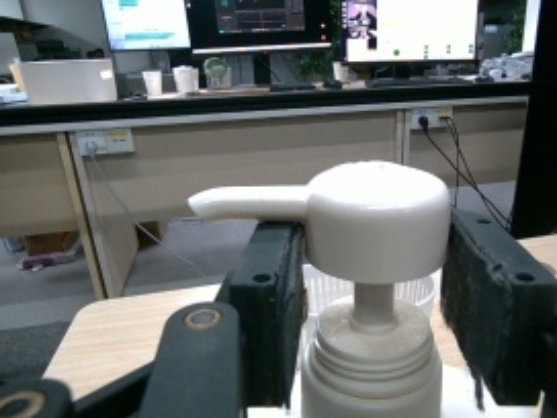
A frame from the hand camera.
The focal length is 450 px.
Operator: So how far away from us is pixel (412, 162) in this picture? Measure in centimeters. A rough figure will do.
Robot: 175 centimeters
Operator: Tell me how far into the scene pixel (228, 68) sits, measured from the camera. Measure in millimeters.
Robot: 1955 millimeters
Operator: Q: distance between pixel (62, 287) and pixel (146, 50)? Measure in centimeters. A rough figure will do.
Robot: 252 centimeters
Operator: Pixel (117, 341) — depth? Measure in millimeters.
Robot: 470 millimeters
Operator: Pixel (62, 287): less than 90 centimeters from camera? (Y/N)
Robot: N
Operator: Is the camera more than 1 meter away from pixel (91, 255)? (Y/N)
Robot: Y
